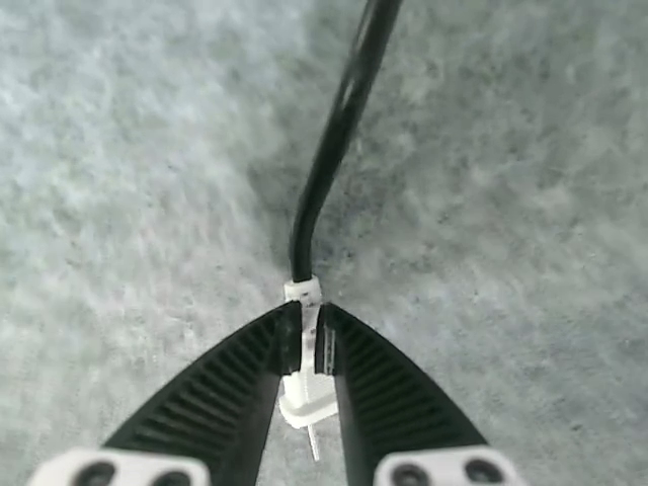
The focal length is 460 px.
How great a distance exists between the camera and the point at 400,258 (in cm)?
12.0

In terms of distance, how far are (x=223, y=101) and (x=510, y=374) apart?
0.363 ft

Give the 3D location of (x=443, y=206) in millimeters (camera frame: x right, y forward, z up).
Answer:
(27, 113, 9)

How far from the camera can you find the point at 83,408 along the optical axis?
5.82 inches

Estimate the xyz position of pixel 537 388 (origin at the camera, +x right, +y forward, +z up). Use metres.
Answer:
(0.062, 0.139, -0.044)

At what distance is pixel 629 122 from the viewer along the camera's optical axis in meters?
0.10

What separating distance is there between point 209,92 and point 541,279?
0.10 m

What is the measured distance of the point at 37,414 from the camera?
15.0cm

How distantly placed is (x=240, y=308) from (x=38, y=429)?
0.09 metres

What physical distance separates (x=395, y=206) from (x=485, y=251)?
0.03 m

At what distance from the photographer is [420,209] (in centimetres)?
11.3

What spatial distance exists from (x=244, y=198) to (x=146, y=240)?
1.15 inches

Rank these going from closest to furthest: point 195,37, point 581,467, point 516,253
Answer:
point 195,37, point 516,253, point 581,467

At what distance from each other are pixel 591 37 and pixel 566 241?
48 mm

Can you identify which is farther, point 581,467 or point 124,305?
point 581,467

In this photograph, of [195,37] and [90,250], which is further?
[90,250]

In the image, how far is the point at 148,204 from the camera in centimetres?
11.4

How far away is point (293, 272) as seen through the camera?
119 millimetres

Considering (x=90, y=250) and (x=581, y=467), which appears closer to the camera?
(x=90, y=250)

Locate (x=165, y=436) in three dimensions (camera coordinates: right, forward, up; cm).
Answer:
(-2.9, 8.0, -3.4)

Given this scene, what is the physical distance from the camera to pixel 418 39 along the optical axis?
0.315 feet

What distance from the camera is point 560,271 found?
0.12 meters

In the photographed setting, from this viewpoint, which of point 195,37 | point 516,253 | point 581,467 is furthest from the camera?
point 581,467
